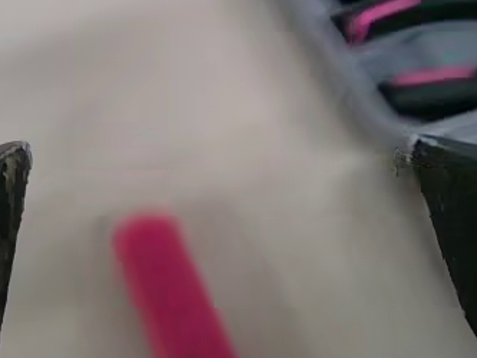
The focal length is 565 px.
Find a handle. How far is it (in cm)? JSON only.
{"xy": [183, 344], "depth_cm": 13.4}
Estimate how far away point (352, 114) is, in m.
0.180
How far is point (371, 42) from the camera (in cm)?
18.4
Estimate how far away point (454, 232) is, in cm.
8.8
